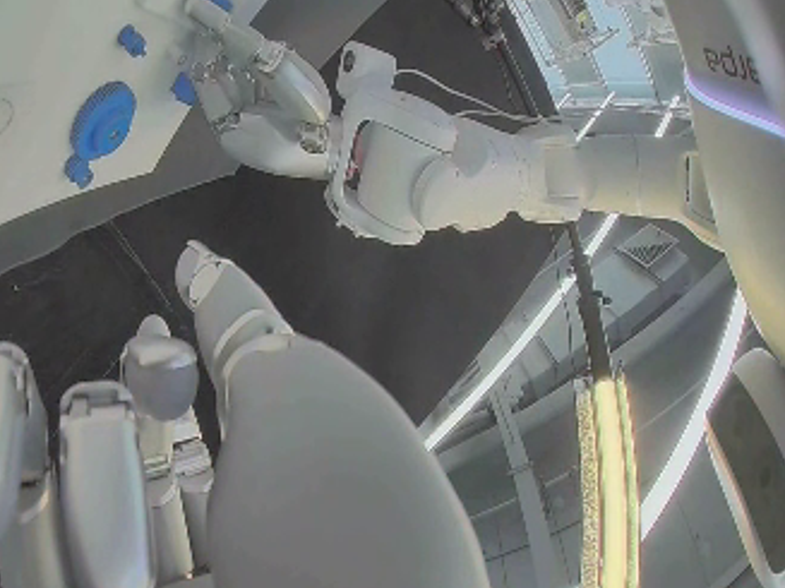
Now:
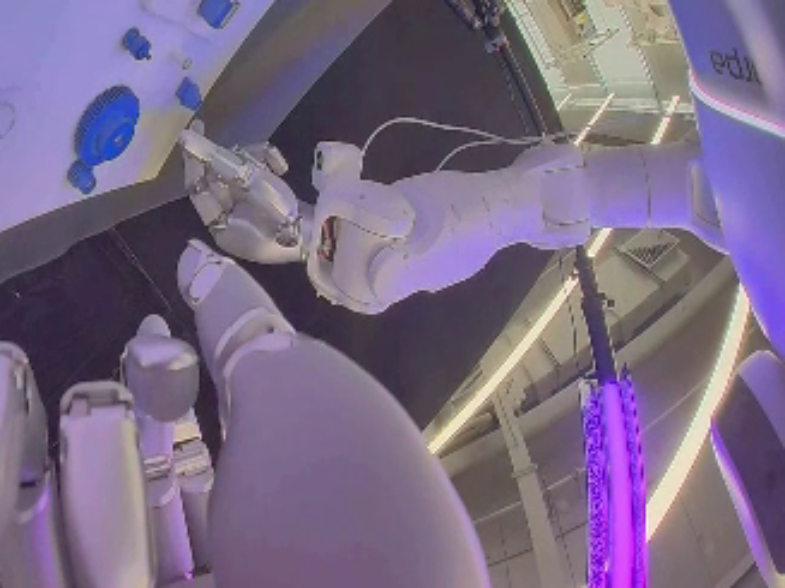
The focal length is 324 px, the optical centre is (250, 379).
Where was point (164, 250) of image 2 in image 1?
[162, 249]
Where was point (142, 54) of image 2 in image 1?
[137, 50]
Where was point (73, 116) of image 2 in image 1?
[69, 112]
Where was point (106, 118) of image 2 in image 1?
[102, 113]
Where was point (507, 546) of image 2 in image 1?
[503, 541]
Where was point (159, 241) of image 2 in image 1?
[157, 239]
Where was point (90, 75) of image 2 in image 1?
[85, 72]
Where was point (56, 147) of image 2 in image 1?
[53, 142]
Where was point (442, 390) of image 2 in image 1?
[440, 384]
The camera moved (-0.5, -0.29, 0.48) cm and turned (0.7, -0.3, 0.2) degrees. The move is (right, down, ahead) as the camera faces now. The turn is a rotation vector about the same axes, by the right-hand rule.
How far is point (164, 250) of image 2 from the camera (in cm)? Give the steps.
Match in image 1: (162, 249)
Lens distortion: too large to triangulate
Depth by eye ≈ 92.6 cm
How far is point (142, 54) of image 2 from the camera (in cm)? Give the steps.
Match in image 1: (137, 50)
Lens distortion: too large to triangulate
Depth by eye ≈ 17.5 cm
